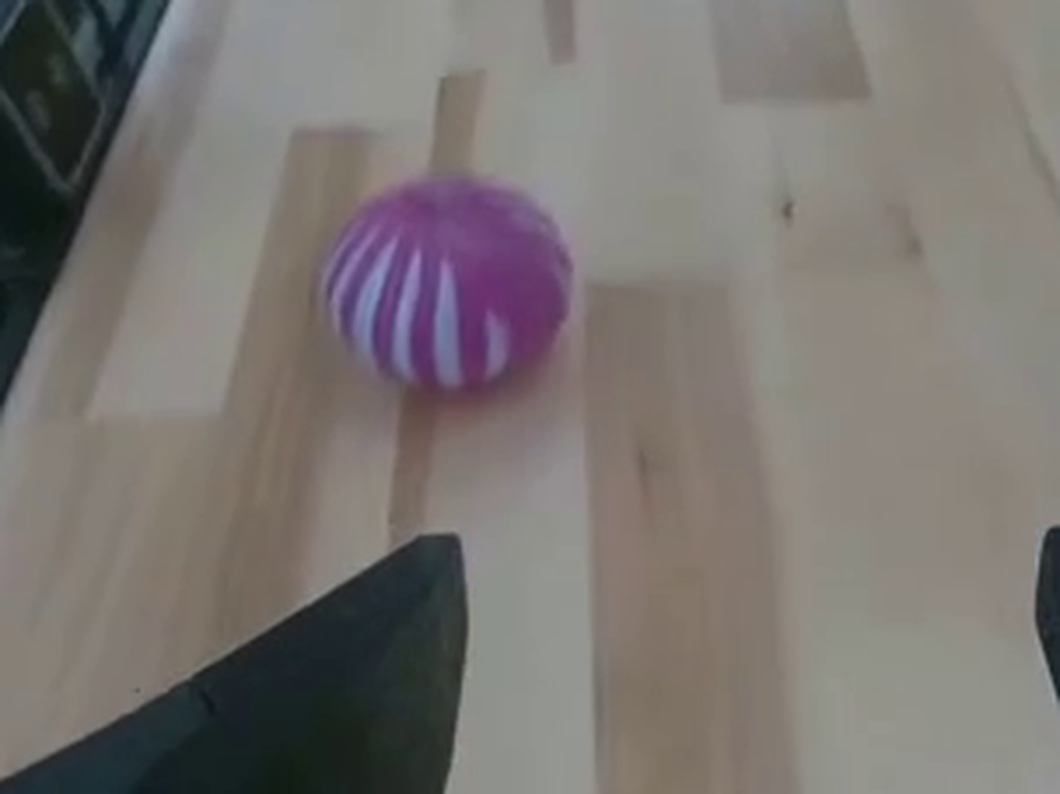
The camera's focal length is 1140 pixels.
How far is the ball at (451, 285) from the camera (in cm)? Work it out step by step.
Physical size ~ 5.6 cm
Opposite edges: (320, 285), (568, 285)
Size in the image = 568 - 320 = 248 px
Depth = focal length * physical size / size in the image = 1140 * 5.6 / 248 = 25.7 cm
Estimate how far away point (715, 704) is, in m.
0.220
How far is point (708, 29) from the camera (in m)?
0.375
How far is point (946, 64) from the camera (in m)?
0.359
